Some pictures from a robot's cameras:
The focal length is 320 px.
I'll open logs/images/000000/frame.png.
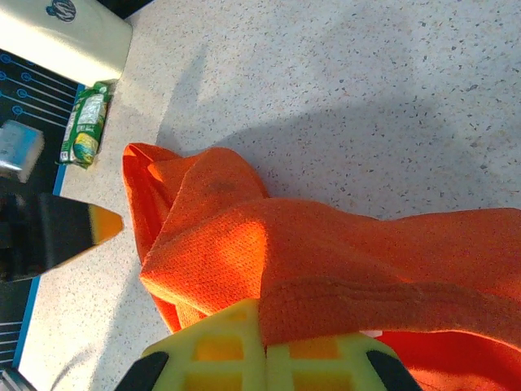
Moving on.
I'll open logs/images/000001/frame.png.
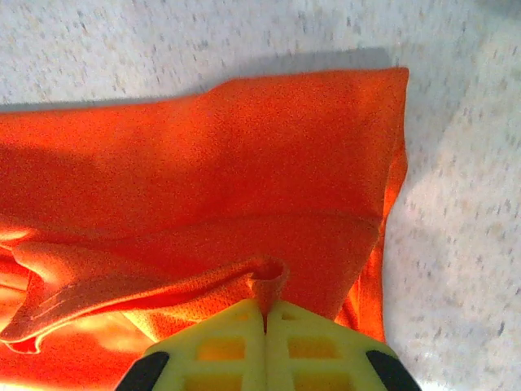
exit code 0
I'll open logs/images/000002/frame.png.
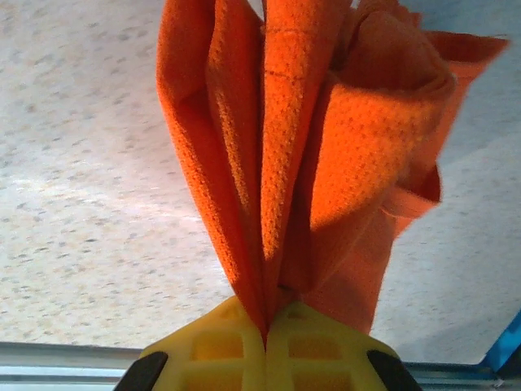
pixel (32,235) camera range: 20 centimetres
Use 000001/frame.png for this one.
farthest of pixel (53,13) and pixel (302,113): Pixel (53,13)
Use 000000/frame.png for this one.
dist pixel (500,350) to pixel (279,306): 17 centimetres
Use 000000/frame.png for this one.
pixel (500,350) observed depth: 17 centimetres
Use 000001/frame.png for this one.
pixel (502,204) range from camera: 18 centimetres
